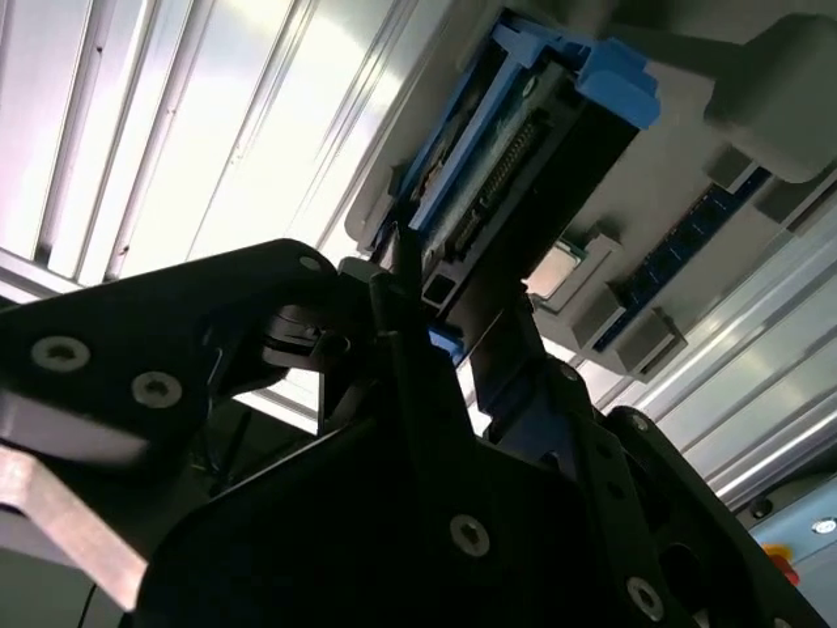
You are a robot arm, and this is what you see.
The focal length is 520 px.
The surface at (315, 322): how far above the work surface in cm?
18.7 cm.

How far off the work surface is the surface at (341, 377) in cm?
18.9 cm.

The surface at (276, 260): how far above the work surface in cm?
18.2 cm.

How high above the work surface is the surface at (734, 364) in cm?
0.0 cm.

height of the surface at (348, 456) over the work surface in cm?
22.1 cm.

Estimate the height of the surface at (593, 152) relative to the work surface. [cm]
15.7 cm.

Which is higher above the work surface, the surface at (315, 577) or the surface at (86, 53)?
The surface at (315, 577).

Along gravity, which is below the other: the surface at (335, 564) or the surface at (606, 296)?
The surface at (606, 296).

